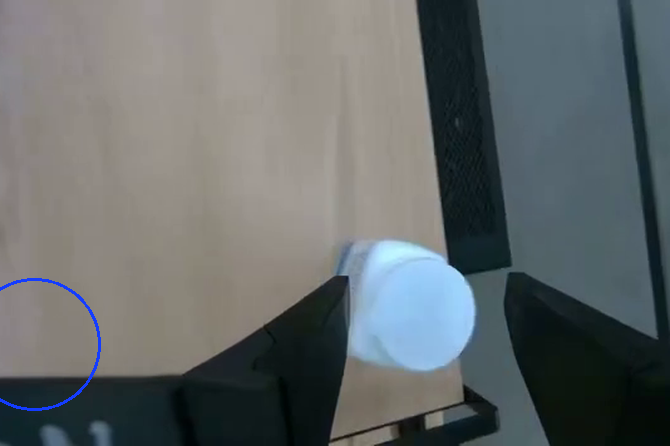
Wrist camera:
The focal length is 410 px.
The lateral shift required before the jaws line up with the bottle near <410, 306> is 0.2 cm left.
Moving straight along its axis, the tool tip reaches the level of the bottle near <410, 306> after 3.0 cm.
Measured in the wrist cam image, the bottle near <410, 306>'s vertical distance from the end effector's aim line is 2.3 cm down.
